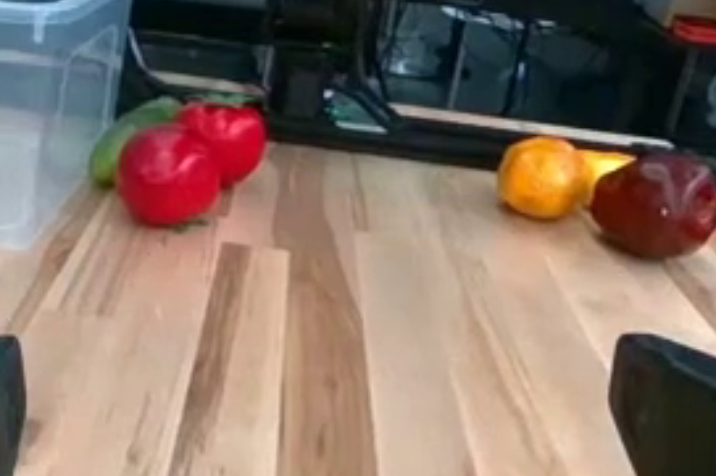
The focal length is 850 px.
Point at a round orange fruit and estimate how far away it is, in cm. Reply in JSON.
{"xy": [543, 169], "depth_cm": 64.3}
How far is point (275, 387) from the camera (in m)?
0.413
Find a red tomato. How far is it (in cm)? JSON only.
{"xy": [169, 169], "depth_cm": 53.9}
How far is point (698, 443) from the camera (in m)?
0.089
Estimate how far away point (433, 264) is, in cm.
56.5
